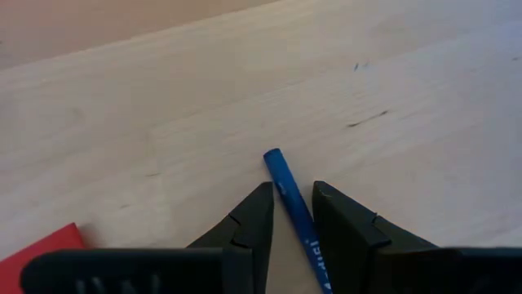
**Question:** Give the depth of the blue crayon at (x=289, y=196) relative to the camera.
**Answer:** 103mm.

